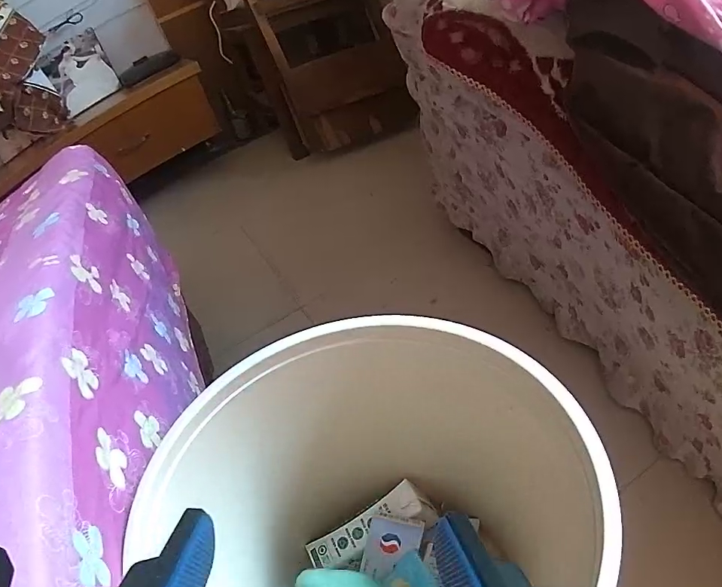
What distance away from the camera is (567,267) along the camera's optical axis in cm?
56.1

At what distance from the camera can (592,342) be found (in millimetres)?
598

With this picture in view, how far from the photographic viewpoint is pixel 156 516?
0.224m

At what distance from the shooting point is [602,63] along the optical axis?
1.008 feet

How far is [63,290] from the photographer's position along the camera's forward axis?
300 millimetres

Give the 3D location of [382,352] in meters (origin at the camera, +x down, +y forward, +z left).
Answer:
(0.037, 0.291, -0.014)

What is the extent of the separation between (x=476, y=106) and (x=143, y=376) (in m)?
0.518

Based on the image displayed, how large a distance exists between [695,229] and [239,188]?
1.241 metres

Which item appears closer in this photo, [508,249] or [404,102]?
[508,249]

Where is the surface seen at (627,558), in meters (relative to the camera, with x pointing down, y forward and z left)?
(0.293, 0.422, -0.333)

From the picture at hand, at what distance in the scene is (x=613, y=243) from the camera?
43.1 cm

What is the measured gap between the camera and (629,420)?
21.58 inches

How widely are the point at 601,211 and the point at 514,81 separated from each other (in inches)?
6.48

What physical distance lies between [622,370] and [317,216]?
764mm

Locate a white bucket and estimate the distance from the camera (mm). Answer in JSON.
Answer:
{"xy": [576, 435], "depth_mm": 204}

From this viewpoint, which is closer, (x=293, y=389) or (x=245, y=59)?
(x=293, y=389)

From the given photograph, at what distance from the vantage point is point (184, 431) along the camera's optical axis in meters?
0.258

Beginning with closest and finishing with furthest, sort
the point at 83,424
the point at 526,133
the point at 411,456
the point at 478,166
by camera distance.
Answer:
1. the point at 83,424
2. the point at 411,456
3. the point at 526,133
4. the point at 478,166
